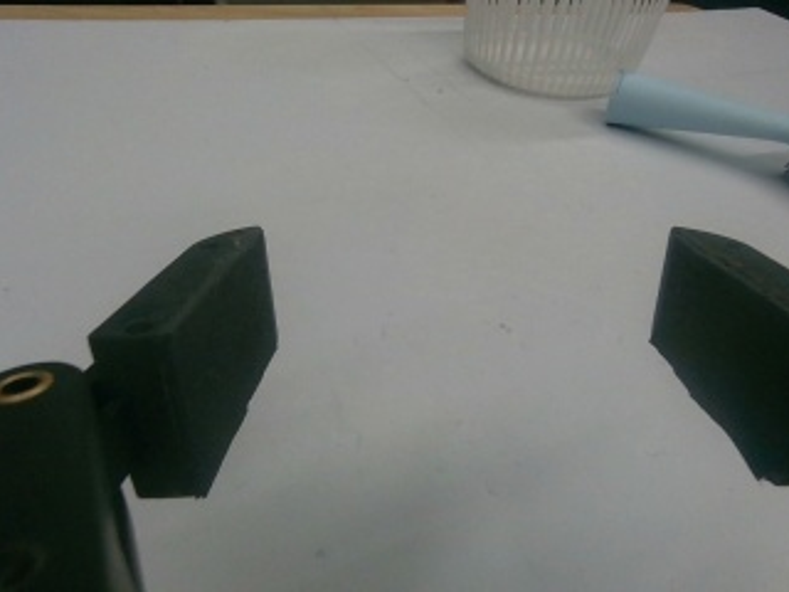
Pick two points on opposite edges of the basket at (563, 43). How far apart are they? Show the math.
Real span ≈ 11.6 cm
Opposite edges: (464, 49), (644, 49)
Span in the image = 644 − 464 = 180 px
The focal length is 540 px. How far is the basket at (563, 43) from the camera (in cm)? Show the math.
Distance from the camera = focal length × real span ÷ span in the image = 540 × 11.6 ÷ 180 = 34.8 cm
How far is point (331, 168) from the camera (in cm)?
24.4
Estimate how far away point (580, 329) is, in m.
0.19
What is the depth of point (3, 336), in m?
0.15
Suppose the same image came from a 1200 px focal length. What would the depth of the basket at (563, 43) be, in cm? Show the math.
Distance from the camera = focal length × real span ÷ span in the image = 1200 × 11.6 ÷ 180 = 77.3 cm
